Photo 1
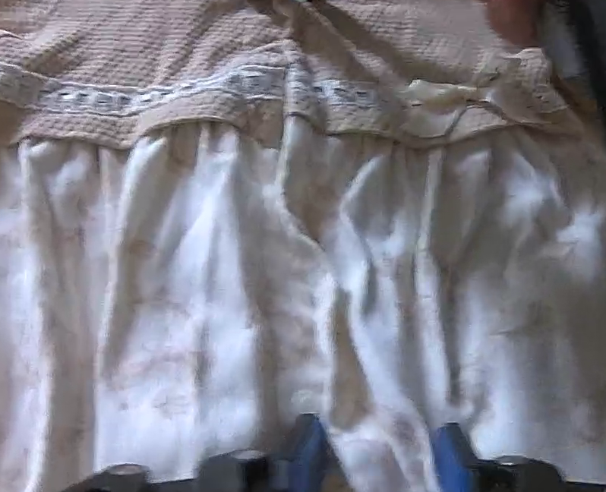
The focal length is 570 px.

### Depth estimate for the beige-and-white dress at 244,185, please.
Estimated at 18.3 cm.

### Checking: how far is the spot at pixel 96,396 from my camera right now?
Roughly 14.9 cm.

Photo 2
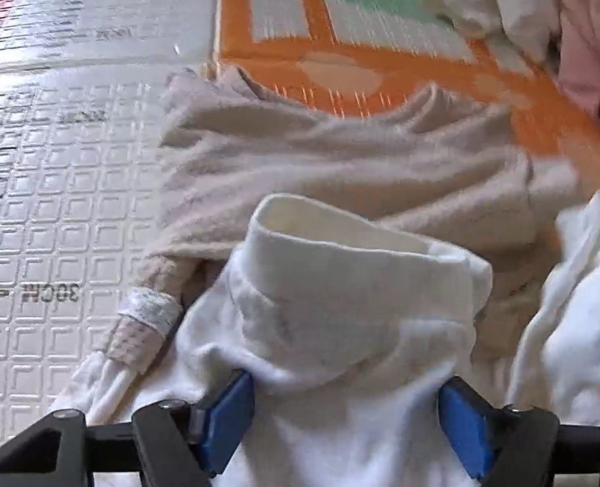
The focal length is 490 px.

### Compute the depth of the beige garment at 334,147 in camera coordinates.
21.5 cm from the camera.

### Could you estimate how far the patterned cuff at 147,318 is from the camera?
It's roughly 16.6 cm from the lens.

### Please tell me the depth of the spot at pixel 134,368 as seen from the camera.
15.6 cm.

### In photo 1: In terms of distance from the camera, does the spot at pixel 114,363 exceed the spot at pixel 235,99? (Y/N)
N

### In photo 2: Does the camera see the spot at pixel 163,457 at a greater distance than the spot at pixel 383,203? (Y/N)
N

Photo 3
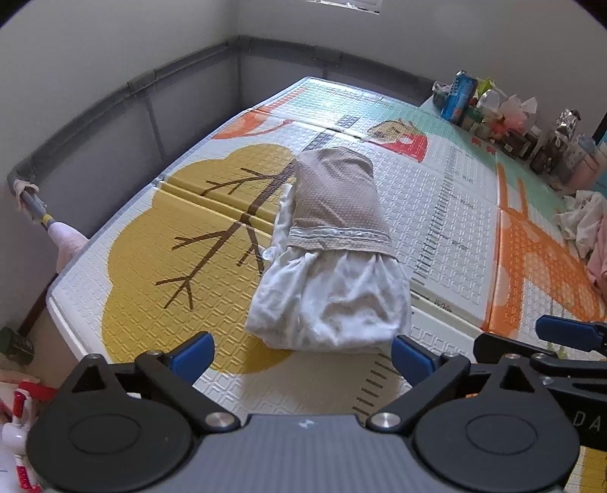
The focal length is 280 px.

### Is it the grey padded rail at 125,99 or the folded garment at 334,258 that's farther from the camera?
Probably the grey padded rail.

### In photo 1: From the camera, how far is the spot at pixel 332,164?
Approximately 19.9 cm.

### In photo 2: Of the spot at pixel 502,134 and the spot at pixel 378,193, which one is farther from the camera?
The spot at pixel 502,134 is more distant.

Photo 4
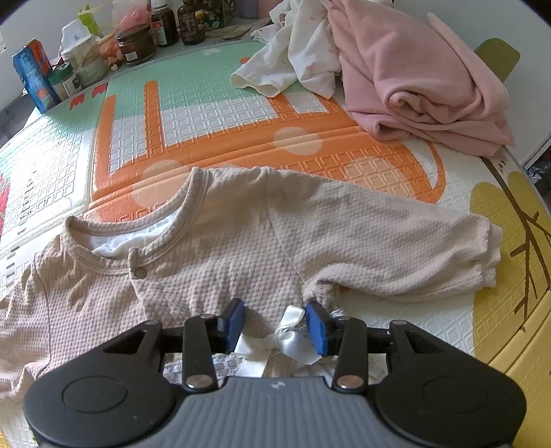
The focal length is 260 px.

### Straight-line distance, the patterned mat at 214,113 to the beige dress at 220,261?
About 18.6 cm, straight-line.

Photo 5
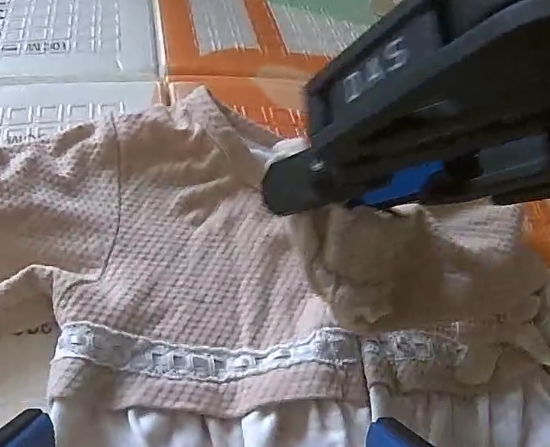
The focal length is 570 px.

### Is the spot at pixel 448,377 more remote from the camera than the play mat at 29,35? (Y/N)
N

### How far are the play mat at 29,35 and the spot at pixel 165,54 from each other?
Estimated: 9.8 cm.

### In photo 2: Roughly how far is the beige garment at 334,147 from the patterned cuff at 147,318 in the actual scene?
It's about 10.9 cm.

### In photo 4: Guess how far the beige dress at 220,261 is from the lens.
The beige dress at 220,261 sits about 17.2 cm away.

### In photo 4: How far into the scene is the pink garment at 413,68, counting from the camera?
Its depth is about 20.8 cm.

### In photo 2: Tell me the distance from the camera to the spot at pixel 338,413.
Its depth is about 15.0 cm.

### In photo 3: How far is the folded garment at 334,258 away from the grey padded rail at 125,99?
Somewhere around 130.9 cm.

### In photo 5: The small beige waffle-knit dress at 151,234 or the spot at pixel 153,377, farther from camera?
The small beige waffle-knit dress at 151,234, I'd say.

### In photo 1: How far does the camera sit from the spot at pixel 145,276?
Roughly 16.8 cm from the viewpoint.

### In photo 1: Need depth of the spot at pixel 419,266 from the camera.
The spot at pixel 419,266 sits about 18.9 cm away.

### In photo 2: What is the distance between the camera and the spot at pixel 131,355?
15.8 cm, roughly.

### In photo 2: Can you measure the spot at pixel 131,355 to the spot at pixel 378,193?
About 11.6 cm apart.

